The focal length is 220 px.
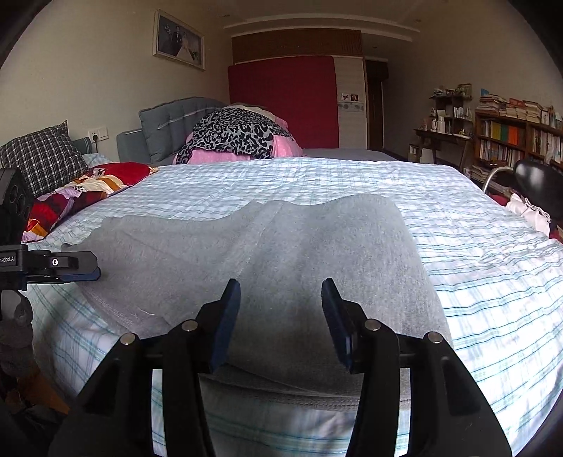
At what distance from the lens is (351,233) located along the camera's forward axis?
0.711 feet

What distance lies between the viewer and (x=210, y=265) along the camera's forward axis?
0.227m

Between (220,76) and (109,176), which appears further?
(220,76)

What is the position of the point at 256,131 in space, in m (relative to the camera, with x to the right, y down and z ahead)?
(-0.122, -0.548, 1.104)

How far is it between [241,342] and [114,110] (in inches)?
68.17

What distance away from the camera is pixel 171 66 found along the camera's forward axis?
5.044ft

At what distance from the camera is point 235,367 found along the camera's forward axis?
0.120 metres

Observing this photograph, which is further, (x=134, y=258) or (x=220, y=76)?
(x=220, y=76)

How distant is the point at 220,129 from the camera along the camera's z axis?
3.768 ft

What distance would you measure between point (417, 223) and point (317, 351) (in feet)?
1.002

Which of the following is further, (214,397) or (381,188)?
(381,188)

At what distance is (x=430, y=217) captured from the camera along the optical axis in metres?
0.336

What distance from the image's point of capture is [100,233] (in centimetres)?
30.7

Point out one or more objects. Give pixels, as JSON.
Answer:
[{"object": "bookshelf", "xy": [517, 141]}, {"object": "black chair", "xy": [538, 186]}, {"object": "pants", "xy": [282, 246]}]

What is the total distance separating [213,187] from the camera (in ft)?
1.994

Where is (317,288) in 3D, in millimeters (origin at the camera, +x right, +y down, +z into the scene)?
(32, 48, 173)

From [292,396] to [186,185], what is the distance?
68.2cm

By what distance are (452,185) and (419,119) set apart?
11.697ft
